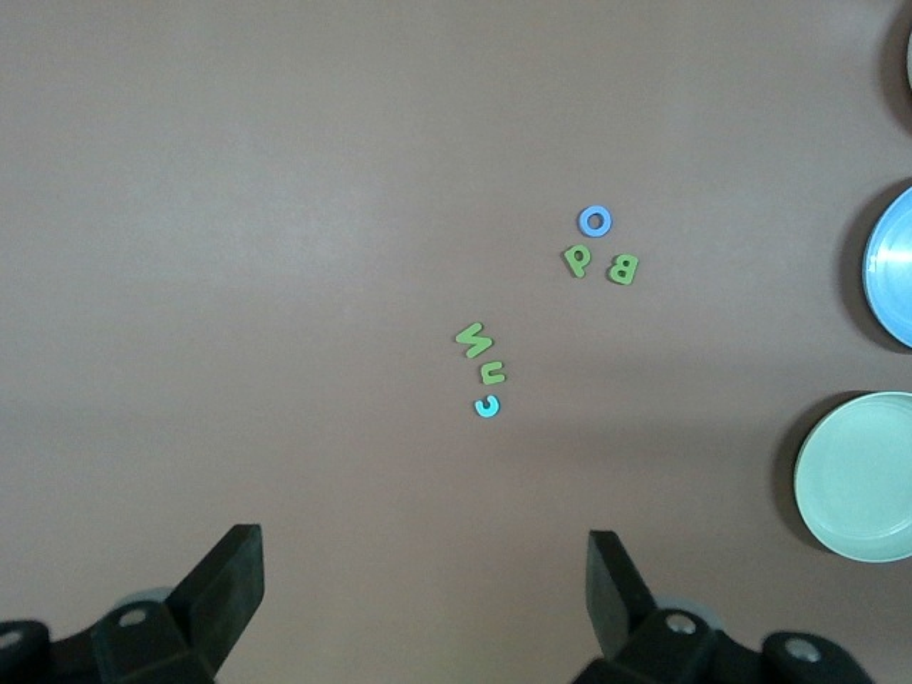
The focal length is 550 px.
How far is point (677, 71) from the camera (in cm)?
58.7
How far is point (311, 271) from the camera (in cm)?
60.4
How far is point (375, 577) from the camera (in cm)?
64.4
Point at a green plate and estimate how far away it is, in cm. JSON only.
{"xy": [852, 469], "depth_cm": 63.5}
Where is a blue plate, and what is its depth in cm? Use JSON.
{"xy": [888, 255], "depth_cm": 61.0}
